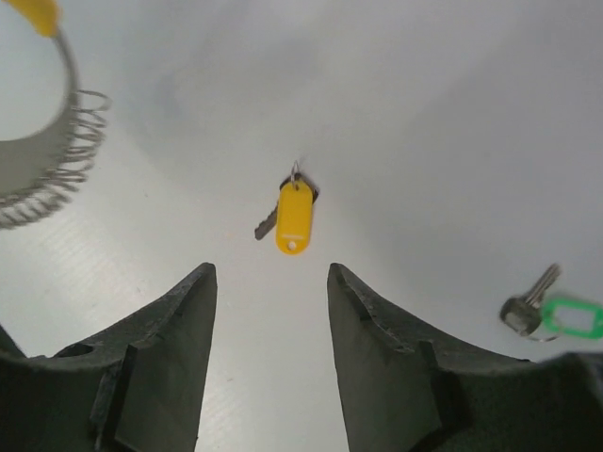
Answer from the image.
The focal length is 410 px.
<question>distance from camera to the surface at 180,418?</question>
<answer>9.0 centimetres</answer>
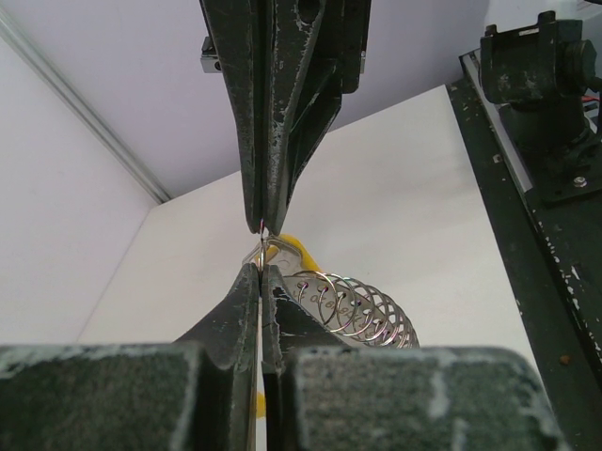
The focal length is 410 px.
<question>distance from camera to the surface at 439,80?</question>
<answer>75.6 centimetres</answer>
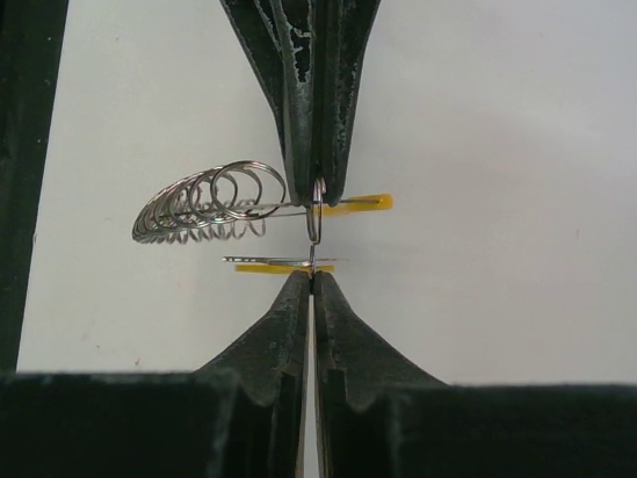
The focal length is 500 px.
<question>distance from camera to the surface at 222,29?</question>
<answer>35.8 centimetres</answer>
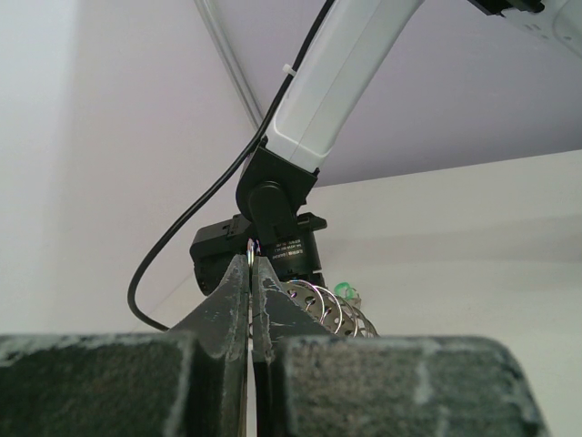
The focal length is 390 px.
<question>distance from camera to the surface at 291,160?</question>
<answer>32.5 centimetres</answer>
